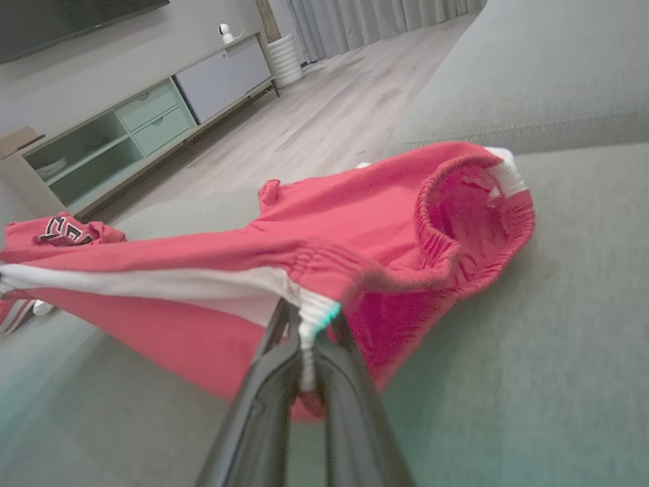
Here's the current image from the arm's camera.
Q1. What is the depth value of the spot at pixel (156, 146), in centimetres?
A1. ~210.7 cm

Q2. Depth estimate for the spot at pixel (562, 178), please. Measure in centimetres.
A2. ~25.1 cm

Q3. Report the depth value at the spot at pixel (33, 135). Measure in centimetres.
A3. ~178.0 cm

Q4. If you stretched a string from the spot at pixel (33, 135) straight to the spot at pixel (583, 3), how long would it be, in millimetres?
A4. ~2273 mm

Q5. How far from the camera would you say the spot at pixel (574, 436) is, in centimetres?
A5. ~12.1 cm

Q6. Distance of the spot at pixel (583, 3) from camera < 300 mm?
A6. no

